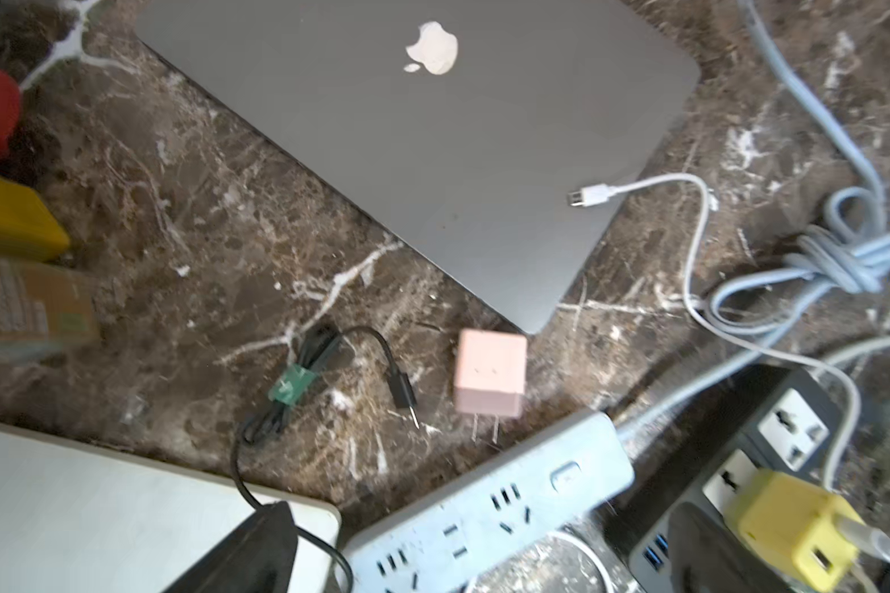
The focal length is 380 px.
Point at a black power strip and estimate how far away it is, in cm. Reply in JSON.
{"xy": [703, 460], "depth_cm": 23.1}
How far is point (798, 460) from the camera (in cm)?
23.1
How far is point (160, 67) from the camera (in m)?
0.242
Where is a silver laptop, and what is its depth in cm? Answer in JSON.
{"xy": [533, 93], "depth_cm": 24.9}
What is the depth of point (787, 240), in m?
0.274
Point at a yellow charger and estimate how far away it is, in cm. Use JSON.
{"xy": [779, 515], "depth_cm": 19.7}
